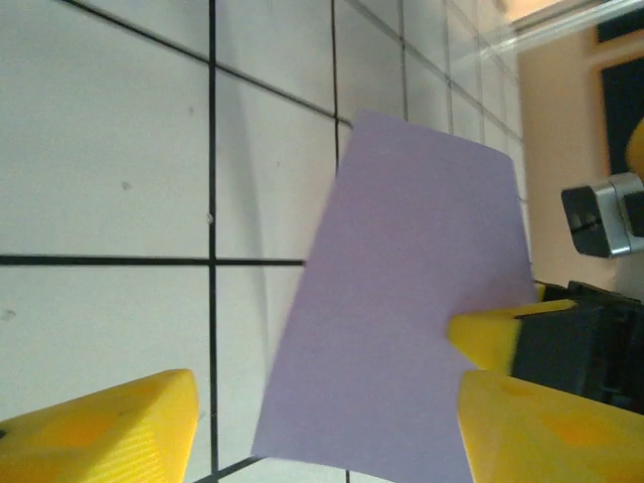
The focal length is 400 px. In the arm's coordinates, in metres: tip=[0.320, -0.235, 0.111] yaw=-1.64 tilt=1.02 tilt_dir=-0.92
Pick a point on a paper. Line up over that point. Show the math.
Paper: at (419, 246)
Where the gripper would land: (127, 351)
Offset right in the picture: about 0.124 m
Offset up in the picture: about 0.050 m
Picture right, in the arm's axes = (cos(yaw), sin(yaw)) = (cos(-1.64), sin(-1.64)) = (-0.069, -0.998)
Picture up, in the arm's axes = (-sin(yaw), cos(yaw)) = (0.998, -0.069)
Move = offset right * picture right + offset up * picture up = 0.124 * (-0.069, -0.998) + 0.050 * (0.998, -0.069) = (0.041, -0.127) m
New position = tip + move = (0.320, -0.235) + (0.041, -0.127) = (0.361, -0.362) m
Distance to move = sqrt(0.041^2 + (-0.127)^2) = 0.133 m
Lined up before the move (within 0.02 m)? 0.133 >= 0.02, so no
